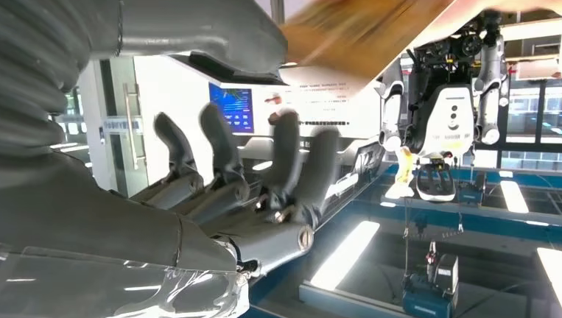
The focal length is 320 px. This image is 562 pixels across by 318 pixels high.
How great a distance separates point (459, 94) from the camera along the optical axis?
1.708m

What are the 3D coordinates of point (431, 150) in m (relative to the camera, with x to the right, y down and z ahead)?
(0.842, -0.048, 1.773)

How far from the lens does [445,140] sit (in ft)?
5.767

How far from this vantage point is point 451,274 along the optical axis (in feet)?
5.967

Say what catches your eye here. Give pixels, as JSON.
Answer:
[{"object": "card", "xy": [360, 31]}]

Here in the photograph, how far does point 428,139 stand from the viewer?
1760 mm

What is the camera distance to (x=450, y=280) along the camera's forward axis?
1.824 meters

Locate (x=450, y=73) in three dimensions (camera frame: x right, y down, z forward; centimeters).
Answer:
(96.2, -48.4, 178.8)

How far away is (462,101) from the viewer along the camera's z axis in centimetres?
171.6

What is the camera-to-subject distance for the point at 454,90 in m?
1.703

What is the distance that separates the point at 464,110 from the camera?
5.663ft
